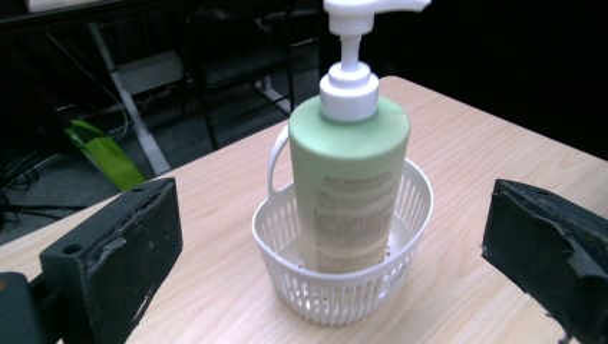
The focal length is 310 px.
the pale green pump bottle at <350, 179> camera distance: 18.7 cm
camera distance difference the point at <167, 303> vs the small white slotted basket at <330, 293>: 7.1 cm
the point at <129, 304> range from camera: 6.8 cm
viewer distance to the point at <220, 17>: 107.1 cm
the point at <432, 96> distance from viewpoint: 58.6 cm
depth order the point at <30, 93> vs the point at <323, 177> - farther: The point at <30, 93>
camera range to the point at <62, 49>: 151.8 cm
